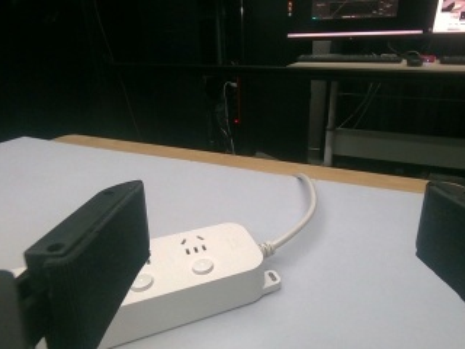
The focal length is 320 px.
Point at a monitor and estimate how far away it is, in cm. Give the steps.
Location: (324, 19)
Edge pixels: (289, 19), (432, 19)
Size in pixels = 432 − 289 = 143 px
Actual size ≈ 65.0 cm
Distance = focal length × actual size ÷ size in pixels = 320 × 65.0 ÷ 143 = 145.5 cm
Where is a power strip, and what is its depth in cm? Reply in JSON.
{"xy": [202, 277], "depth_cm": 21.7}
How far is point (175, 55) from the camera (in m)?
1.553
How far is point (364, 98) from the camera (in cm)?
205.0
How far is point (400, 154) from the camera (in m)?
1.712
